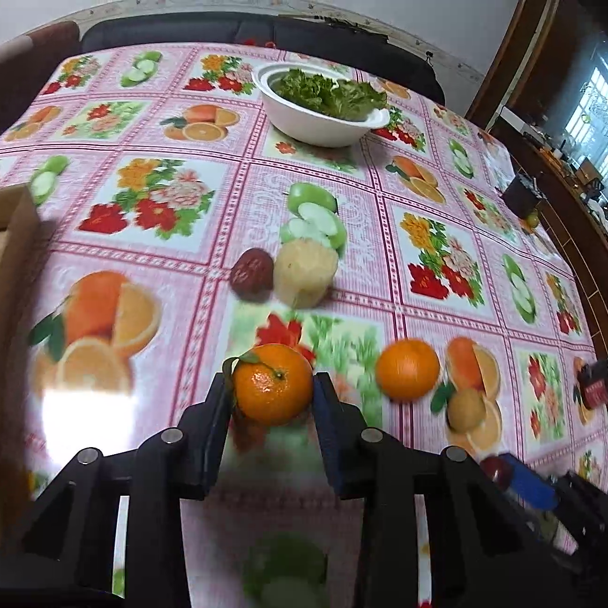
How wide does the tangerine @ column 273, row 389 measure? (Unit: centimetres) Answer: 3.1 centimetres
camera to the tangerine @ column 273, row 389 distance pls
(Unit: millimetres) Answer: 104 millimetres
